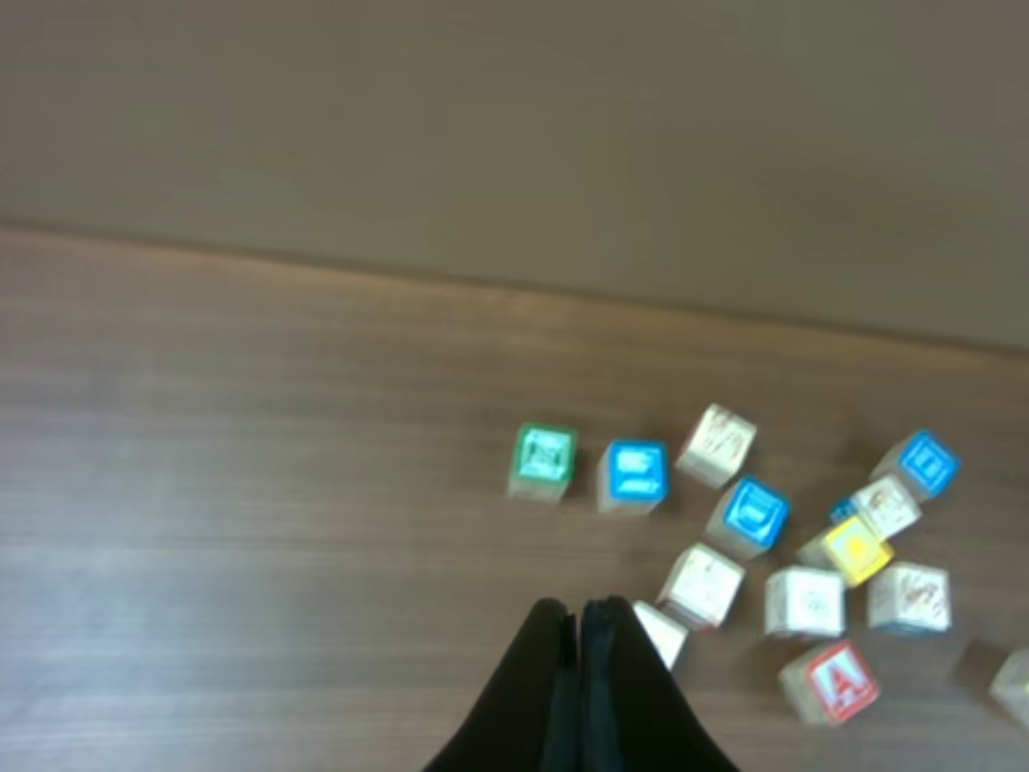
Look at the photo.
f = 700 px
Side to side, the width of the bird cube at x=830, y=687 is about 4.3 cm.
In the real scene, the yellow-marked cube at x=849, y=550 and the bird cube at x=830, y=687 are separated by 7.2 cm, point to point.
The image puts the bird cube at x=830, y=687 at a depth of 34.4 cm.
